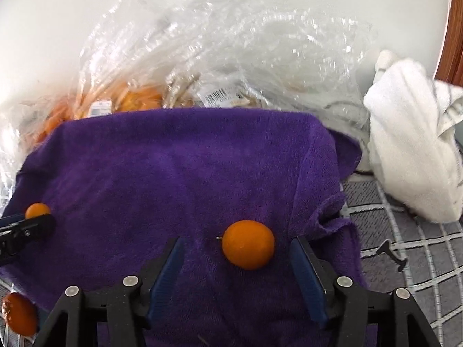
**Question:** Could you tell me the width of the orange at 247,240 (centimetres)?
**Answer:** 3.2 centimetres.

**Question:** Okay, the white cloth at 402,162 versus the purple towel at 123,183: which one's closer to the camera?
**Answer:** The white cloth.

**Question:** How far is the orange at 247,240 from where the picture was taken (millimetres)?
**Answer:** 122 millimetres.

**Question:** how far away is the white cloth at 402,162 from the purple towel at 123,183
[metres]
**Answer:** 0.259 metres.

